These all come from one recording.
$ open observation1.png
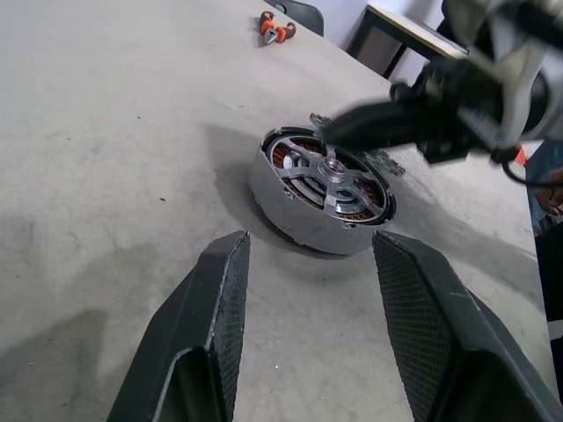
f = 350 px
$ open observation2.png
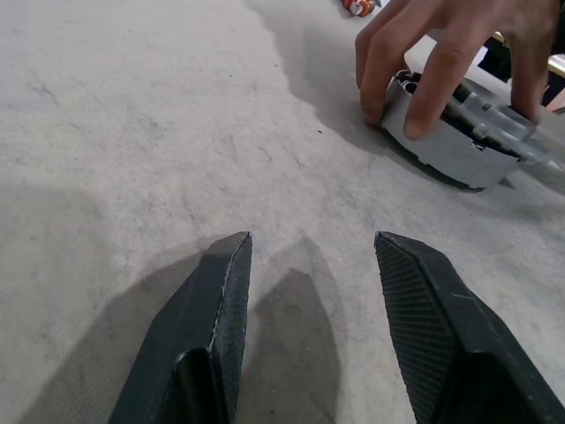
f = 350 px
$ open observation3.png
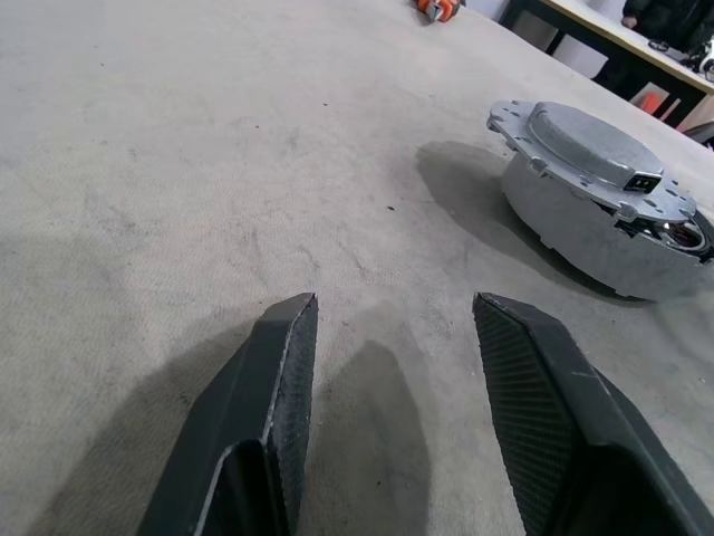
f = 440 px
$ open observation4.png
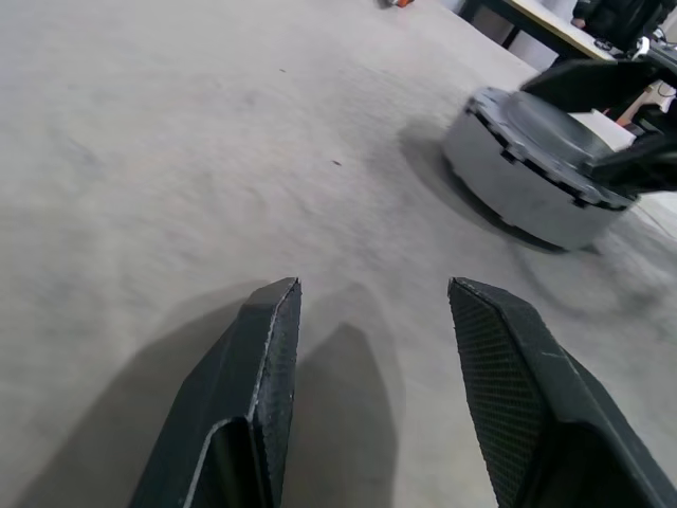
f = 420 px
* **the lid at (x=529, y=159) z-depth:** 17.5 centimeters
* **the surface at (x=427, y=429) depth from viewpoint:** 9.9 centimeters
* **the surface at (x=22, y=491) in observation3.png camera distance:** 6.6 centimeters
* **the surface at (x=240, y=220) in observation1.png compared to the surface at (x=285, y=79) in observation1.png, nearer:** The surface at (x=240, y=220) in observation1.png
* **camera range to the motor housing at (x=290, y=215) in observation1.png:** 18.2 centimeters
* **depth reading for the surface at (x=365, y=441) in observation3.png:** 9.2 centimeters
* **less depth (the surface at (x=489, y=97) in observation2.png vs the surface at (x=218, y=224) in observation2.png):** The surface at (x=218, y=224) in observation2.png
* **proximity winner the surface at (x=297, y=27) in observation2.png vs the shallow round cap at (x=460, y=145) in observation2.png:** The shallow round cap at (x=460, y=145) in observation2.png
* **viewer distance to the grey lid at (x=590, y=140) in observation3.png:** 17.5 centimeters
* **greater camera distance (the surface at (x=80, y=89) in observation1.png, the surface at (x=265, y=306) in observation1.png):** The surface at (x=80, y=89) in observation1.png
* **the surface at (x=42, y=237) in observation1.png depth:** 13.4 centimeters
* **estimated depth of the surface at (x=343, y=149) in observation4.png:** 17.9 centimeters
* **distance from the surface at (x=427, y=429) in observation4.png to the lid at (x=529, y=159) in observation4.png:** 12.7 centimeters
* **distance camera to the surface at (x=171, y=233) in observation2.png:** 10.6 centimeters
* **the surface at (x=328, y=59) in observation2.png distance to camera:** 28.5 centimeters
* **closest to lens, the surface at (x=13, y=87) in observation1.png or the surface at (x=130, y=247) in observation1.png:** The surface at (x=130, y=247) in observation1.png
